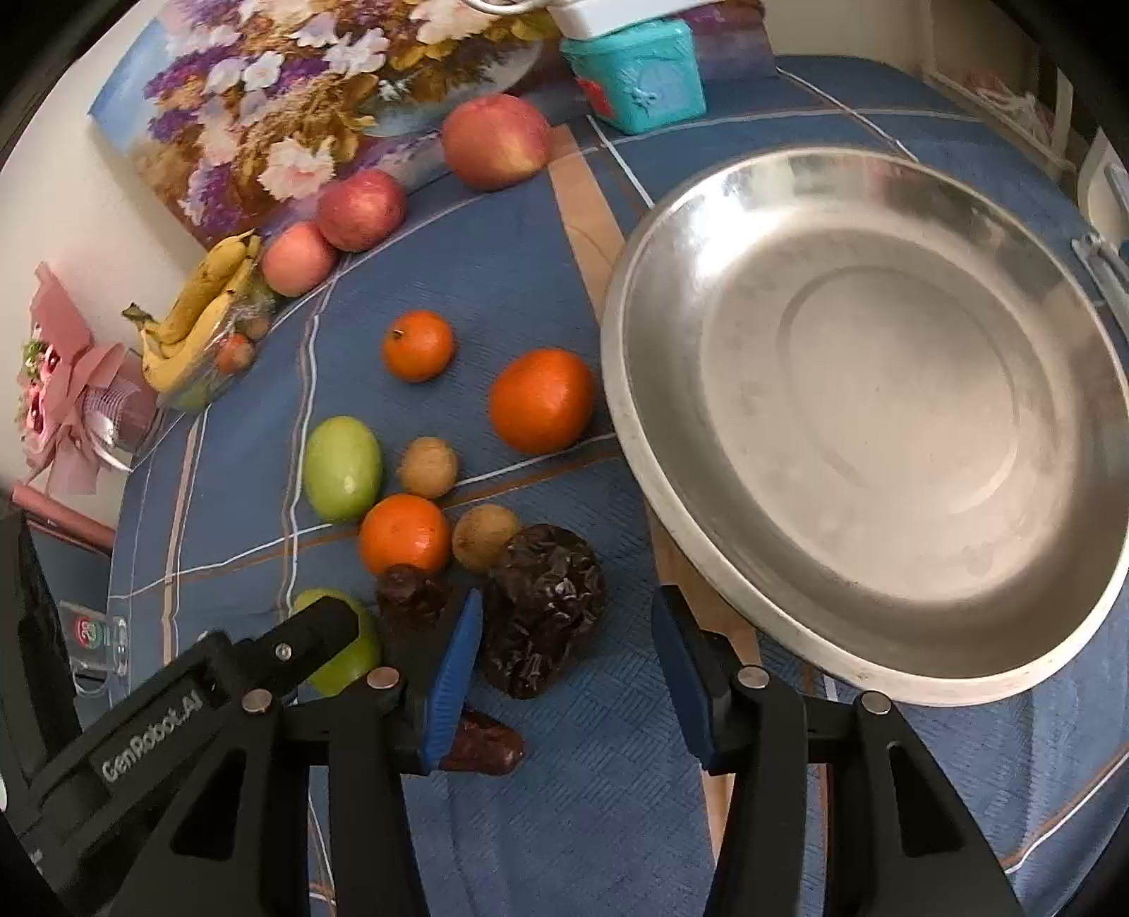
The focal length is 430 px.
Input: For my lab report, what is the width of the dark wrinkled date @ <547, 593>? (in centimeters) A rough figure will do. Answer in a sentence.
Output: The dark wrinkled date @ <547, 593> has a width of 3cm.
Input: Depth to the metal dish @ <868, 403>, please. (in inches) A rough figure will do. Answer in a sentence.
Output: The z-distance from the camera to the metal dish @ <868, 403> is 5in.
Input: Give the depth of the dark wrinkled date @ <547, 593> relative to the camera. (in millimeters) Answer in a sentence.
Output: Along the camera's viewing axis, the dark wrinkled date @ <547, 593> is 118mm out.
